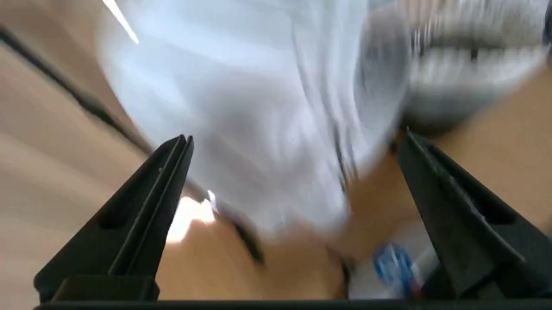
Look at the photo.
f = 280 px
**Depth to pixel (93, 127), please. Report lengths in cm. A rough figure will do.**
81

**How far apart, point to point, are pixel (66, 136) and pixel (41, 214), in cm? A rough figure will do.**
30

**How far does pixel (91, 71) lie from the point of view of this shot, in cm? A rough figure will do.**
69

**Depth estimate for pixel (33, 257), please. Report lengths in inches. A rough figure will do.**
35

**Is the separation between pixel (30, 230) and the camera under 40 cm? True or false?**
False

